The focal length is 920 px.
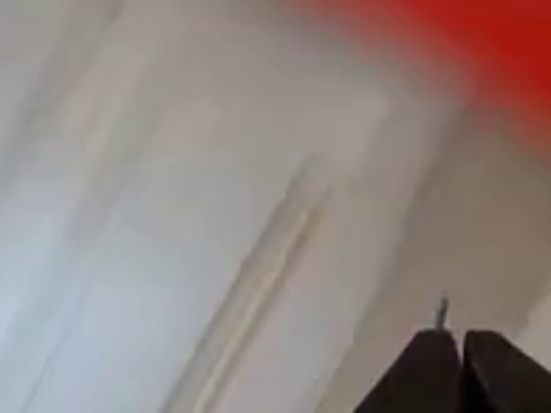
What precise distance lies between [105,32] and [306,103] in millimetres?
47

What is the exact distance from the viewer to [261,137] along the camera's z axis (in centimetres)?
21.2

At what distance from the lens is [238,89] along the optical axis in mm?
210

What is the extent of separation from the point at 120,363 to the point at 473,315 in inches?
3.34

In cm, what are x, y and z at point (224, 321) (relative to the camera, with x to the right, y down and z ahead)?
(-1.1, 2.7, 21.9)

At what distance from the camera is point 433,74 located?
0.689ft

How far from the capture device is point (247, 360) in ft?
0.722

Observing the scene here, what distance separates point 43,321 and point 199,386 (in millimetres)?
39

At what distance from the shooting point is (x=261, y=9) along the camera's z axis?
20.8 cm

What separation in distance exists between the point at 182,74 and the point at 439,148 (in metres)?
0.061

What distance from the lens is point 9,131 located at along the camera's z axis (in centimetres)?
21.1

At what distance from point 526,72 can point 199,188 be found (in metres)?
0.079

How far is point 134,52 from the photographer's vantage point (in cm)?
20.9

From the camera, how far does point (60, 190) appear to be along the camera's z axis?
213 mm

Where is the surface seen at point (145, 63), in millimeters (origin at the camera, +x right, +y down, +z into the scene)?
(-28, -32, 209)

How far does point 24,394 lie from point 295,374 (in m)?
0.063

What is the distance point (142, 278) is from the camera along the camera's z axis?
0.217 m

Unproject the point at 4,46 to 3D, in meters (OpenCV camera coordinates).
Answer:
(-0.059, -0.035, 0.208)
